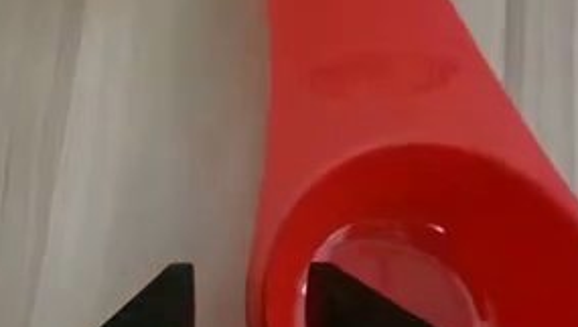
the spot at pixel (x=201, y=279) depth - 132 mm
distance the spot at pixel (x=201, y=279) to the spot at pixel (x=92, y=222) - 25 mm
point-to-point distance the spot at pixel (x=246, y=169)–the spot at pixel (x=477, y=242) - 48 mm
